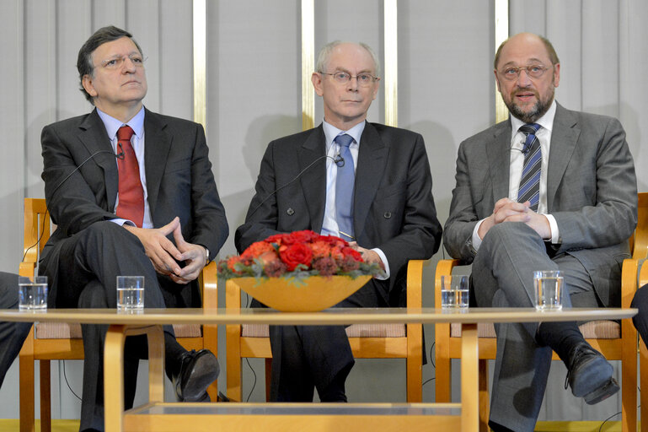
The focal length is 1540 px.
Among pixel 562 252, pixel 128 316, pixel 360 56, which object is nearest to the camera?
pixel 128 316

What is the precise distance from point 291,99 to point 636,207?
2.10 meters

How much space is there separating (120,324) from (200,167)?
2.32 meters

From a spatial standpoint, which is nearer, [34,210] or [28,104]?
[34,210]

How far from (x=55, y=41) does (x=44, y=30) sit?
7cm

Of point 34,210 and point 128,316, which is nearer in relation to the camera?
point 128,316

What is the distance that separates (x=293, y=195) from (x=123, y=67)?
0.83m

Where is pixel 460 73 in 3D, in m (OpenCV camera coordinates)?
(0.60, -0.62, 6.76)

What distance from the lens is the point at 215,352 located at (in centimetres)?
506

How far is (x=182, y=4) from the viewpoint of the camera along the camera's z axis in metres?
6.93

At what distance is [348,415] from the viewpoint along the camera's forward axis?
3.58 metres

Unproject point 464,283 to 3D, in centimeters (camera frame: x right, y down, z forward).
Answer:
(36, 17, 390)

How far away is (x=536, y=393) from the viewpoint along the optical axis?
13.7ft

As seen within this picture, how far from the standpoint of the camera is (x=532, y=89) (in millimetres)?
5700

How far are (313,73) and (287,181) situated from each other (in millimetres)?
541

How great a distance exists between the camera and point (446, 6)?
6.79m

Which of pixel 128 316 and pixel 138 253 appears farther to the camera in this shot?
pixel 138 253

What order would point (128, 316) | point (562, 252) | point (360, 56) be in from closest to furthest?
point (128, 316)
point (562, 252)
point (360, 56)

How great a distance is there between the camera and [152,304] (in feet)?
14.7

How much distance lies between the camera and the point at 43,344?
5002 millimetres

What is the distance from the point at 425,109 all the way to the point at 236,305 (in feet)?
6.32

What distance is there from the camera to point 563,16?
258 inches

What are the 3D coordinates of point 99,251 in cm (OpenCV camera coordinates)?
(-66, 10, 455)
